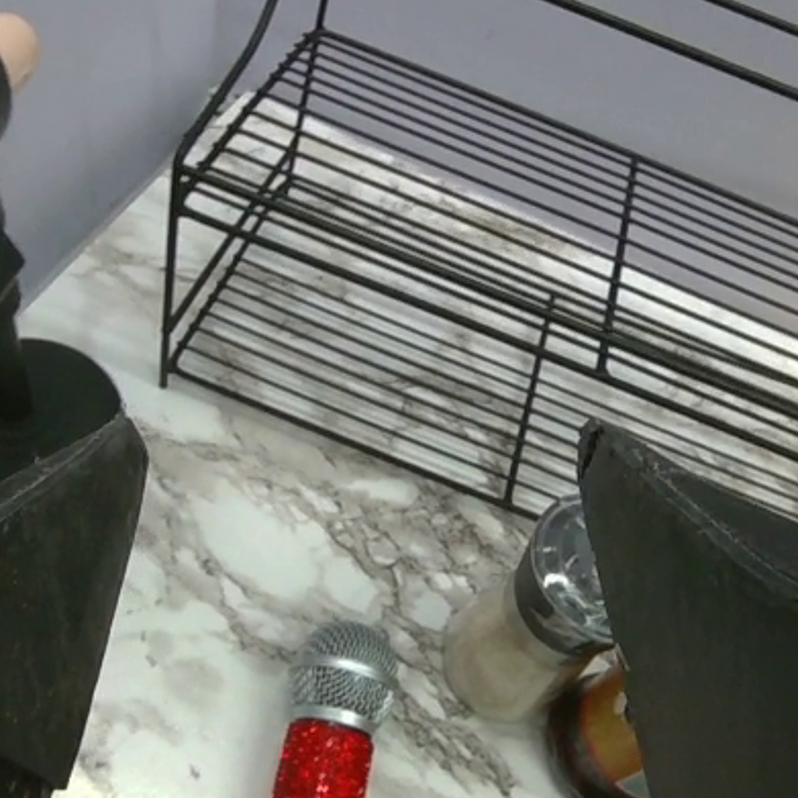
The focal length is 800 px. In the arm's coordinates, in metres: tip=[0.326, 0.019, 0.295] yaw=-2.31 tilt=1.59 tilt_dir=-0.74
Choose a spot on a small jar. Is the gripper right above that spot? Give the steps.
Small jar: at (527, 637)
Where the gripper would land: (216, 780)
Offset right in the picture ≈ 0.117 m
Offset up in the picture ≈ 0.043 m
Picture right, in the arm's axes = (cos(yaw), sin(yaw)) = (cos(-2.31), sin(-2.31)) = (-0.674, -0.739)
Picture up, in the arm's axes = (-sin(yaw), cos(yaw)) = (0.739, -0.674)
Move = offset right × picture right + offset up × picture up = 0.117 × (-0.674, -0.739) + 0.043 × (0.739, -0.674) = (-0.047, -0.115) m
Goal = tip + move = (0.326, 0.019) + (-0.047, -0.115) = (0.279, -0.096) m
Length of the move = √((-0.047)² + (-0.115)²) = 0.124 m
Lined up (within 0.02 m)? 0.124 ≥ 0.02, so no
